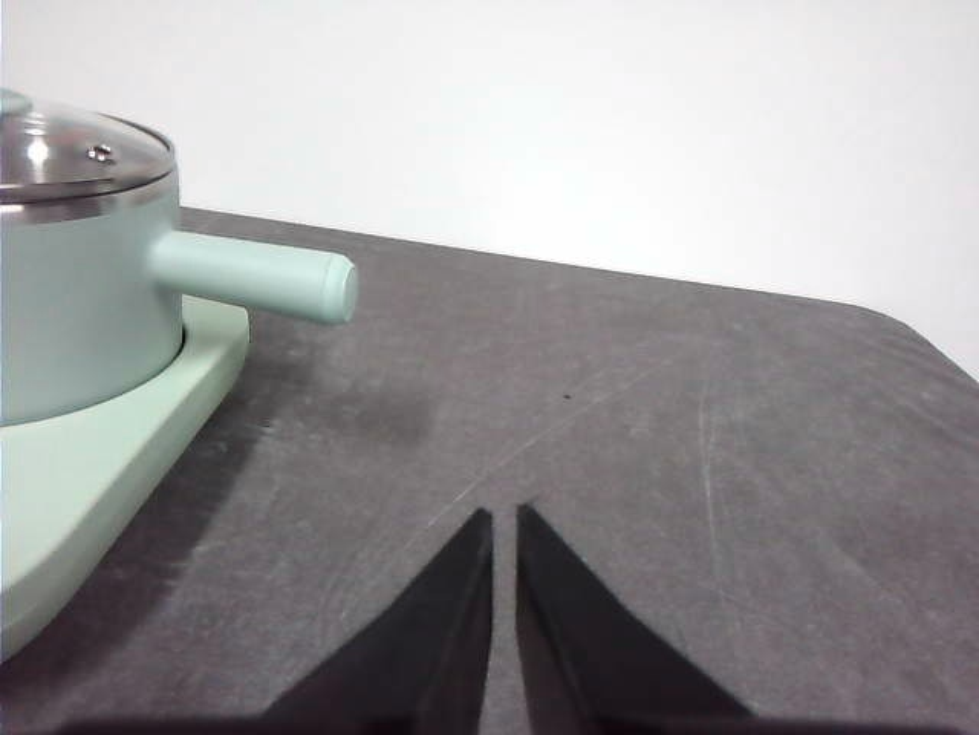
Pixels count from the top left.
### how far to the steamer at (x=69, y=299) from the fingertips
22.5 cm away.

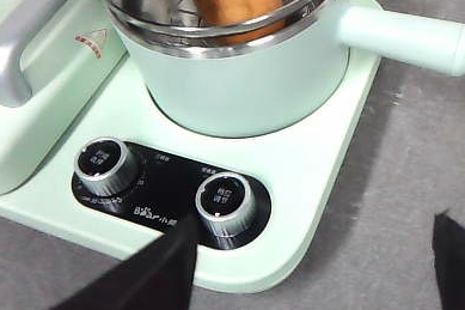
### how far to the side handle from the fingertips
22.1 cm away.

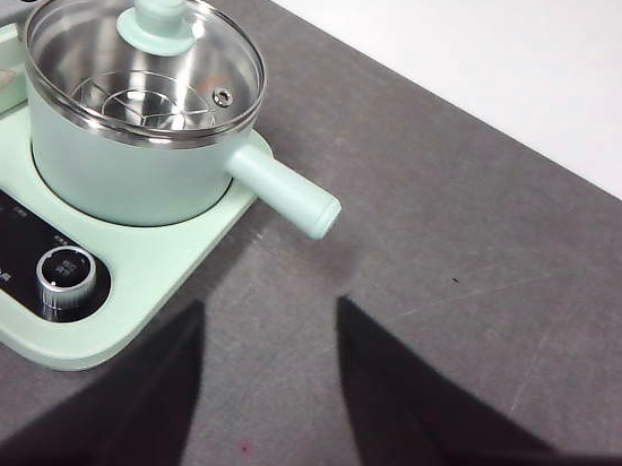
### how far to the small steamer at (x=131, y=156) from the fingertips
20.7 cm away.

